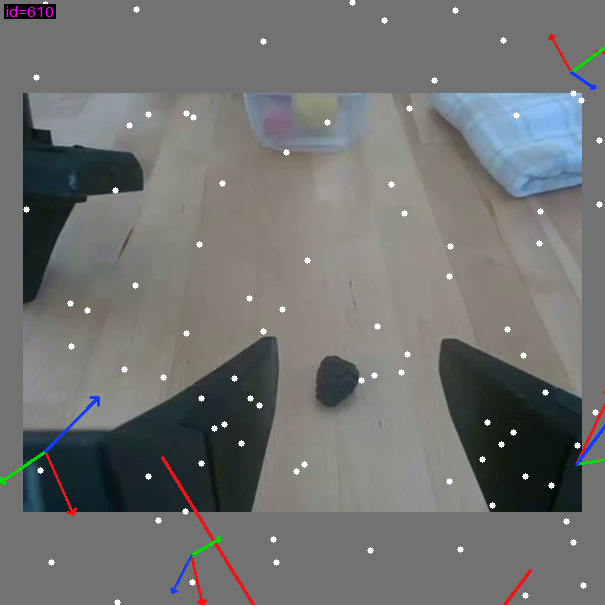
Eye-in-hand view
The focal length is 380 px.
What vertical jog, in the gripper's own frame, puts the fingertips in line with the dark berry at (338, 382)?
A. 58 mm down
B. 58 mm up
A.
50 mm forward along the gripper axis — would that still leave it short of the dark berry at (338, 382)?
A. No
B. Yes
B.
